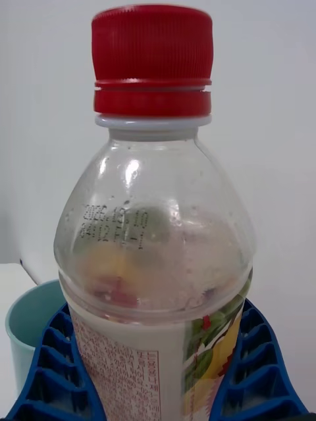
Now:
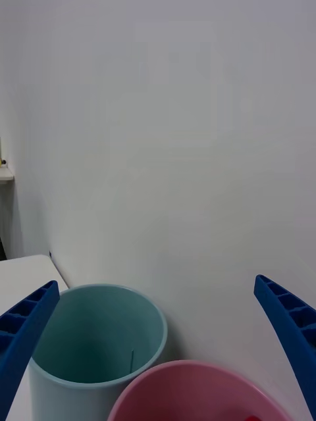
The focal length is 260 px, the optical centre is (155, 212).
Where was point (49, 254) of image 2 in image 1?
[19, 261]
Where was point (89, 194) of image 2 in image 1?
[56, 199]
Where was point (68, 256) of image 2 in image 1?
[40, 260]
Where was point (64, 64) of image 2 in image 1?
[25, 79]
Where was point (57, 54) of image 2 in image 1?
[17, 69]
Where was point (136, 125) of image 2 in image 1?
[95, 136]
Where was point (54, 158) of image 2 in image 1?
[20, 167]
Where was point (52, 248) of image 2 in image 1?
[23, 255]
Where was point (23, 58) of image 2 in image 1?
out of view
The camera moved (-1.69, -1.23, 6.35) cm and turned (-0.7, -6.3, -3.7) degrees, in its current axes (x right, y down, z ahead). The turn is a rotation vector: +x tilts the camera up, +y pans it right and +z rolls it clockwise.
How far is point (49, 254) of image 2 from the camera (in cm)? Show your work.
Match in image 1: (19, 261)
Lens distortion: small
With the camera's turn undone = (19, 261) rotated by (0.7, 6.3, 3.7) degrees = (51, 248)
Disparity in y = 248 - 254 = -6 px, too small to triangulate
Depth by eye ≈ 92.9 cm
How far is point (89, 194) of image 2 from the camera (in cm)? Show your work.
Match in image 1: (56, 199)
Lens distortion: small
With the camera's turn undone = (56, 199) rotated by (0.7, 6.3, 3.7) degrees = (89, 191)
Disparity in y = 191 - 194 = -3 px, too small to triangulate
Depth by eye ≈ 56.8 cm
